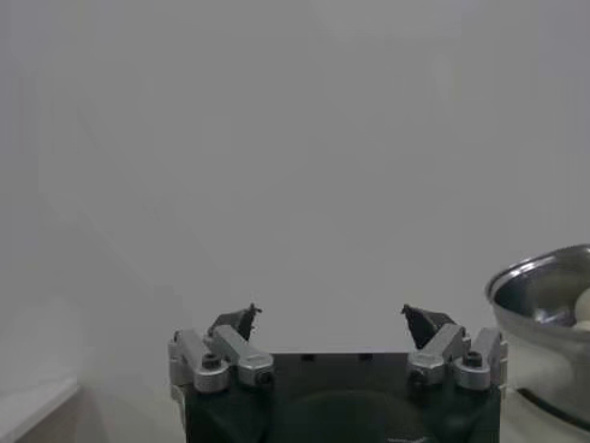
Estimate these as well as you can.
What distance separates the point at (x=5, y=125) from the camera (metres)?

It's roughly 0.625 m from the lens.

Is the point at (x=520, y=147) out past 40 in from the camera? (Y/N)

N

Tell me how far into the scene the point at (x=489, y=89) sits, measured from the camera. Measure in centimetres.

Roughly 59.9 cm from the viewpoint.

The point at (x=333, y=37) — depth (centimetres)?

60.1 cm from the camera.

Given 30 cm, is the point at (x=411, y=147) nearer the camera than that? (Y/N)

N

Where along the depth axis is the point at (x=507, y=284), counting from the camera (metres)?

Approximately 0.403 m.

